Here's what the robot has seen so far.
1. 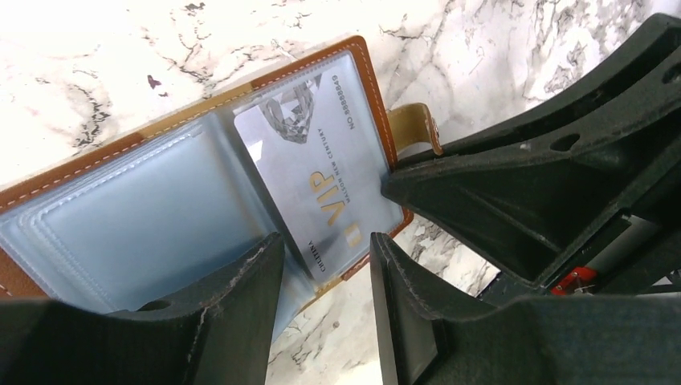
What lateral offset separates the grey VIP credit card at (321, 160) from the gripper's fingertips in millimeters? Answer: Best guess: 2mm to the left.
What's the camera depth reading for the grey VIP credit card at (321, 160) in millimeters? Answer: That's 153mm.
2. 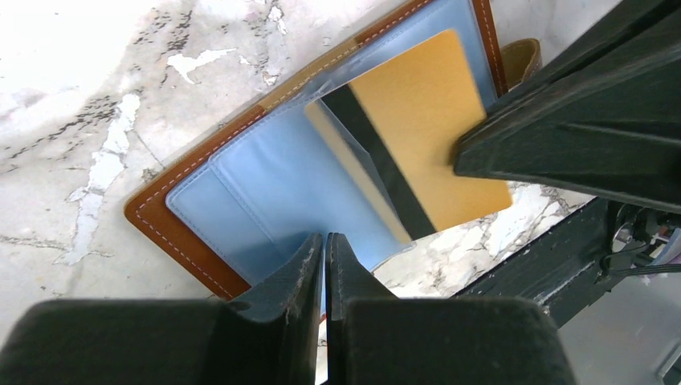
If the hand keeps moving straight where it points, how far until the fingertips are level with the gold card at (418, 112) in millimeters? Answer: 18mm along the approach axis.
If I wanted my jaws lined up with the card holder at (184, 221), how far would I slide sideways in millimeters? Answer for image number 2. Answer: 50mm to the left or so.
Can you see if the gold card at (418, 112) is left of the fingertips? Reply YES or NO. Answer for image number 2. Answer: NO
